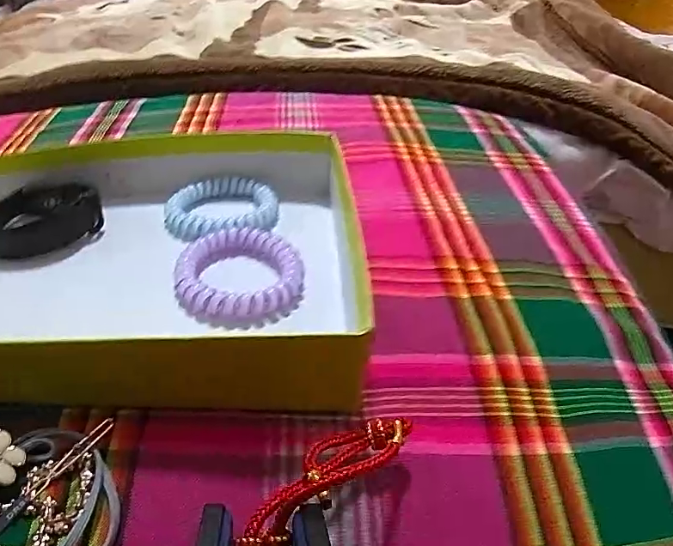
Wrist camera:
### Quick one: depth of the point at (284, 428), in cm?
16 cm

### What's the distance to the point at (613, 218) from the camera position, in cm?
58 cm

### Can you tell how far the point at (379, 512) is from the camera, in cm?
14 cm

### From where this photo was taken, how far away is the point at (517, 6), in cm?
141 cm

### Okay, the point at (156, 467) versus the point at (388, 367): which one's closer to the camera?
the point at (156, 467)

